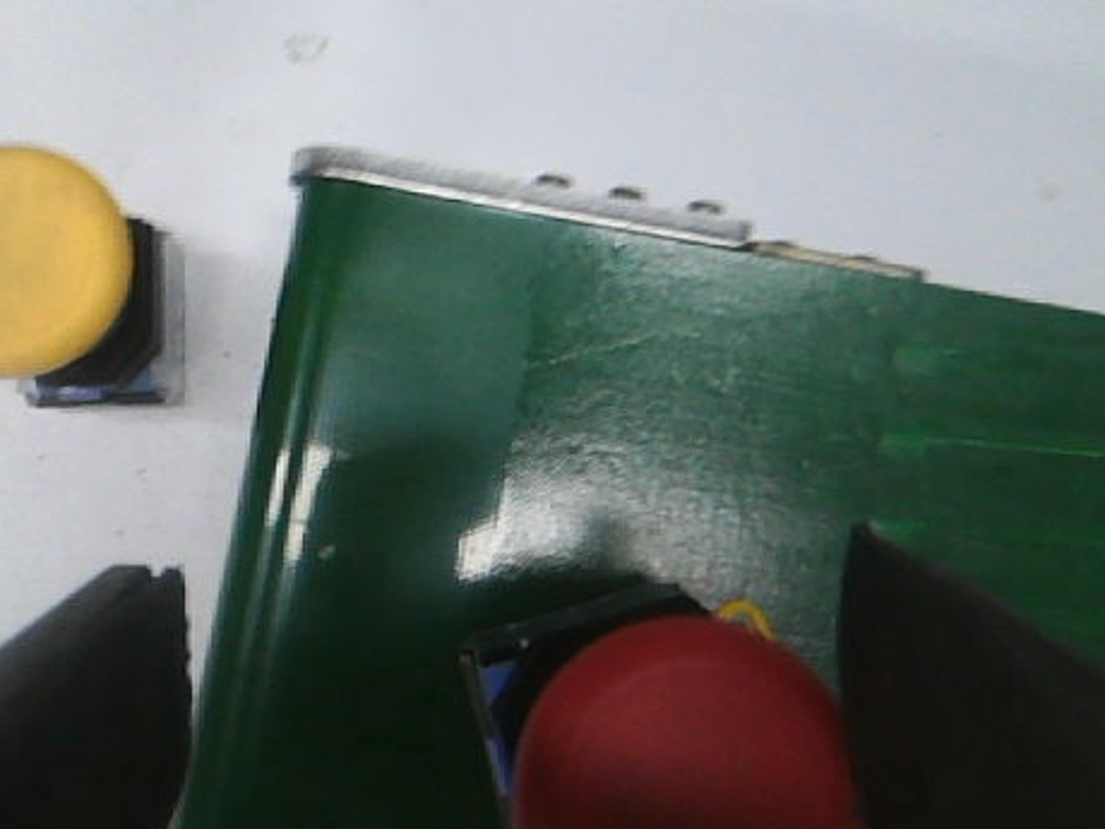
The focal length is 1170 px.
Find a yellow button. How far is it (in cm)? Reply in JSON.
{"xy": [13, 243], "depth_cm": 19.3}
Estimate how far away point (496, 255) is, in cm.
20.3
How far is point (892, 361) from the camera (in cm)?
20.8
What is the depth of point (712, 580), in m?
0.202
